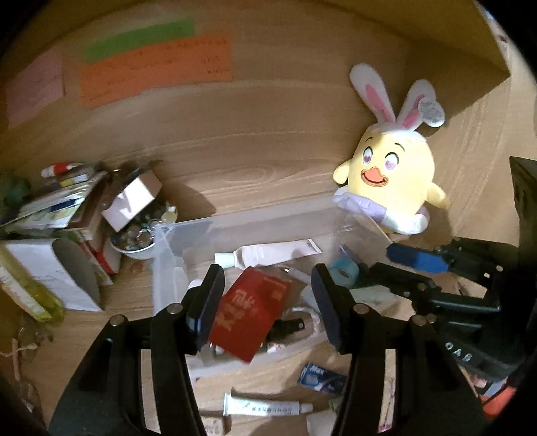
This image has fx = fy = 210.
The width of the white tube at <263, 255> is 2.8 cm.
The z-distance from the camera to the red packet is 18.3 cm.
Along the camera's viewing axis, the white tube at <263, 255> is 27.0 cm out.
